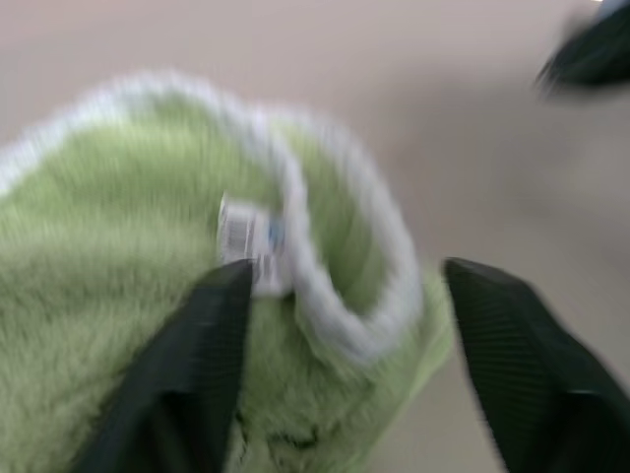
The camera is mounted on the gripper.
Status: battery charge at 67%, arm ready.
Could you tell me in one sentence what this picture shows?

A fluffy green cloth with a pale edge and a small white label lies on a plain, light brownish-grey surface, with dark gripper fingers in front.

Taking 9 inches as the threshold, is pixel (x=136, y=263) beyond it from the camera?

No.

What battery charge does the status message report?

The battery charge is reported as 67%.

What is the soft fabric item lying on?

A plain, light brownish-grey surface

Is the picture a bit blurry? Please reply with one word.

Yes

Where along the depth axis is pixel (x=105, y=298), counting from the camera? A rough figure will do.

About 4 inches.

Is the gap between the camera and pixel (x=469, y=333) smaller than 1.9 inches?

No.

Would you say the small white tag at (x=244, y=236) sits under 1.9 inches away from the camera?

No.

